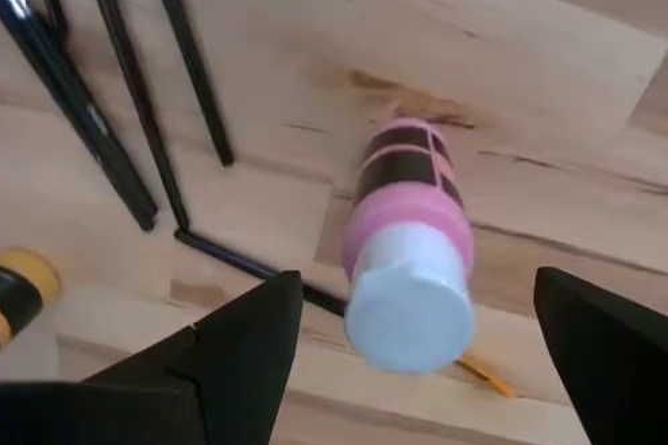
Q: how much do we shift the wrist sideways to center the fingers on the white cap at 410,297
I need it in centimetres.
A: 0.5 left
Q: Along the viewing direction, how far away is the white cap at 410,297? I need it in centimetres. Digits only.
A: 8.6
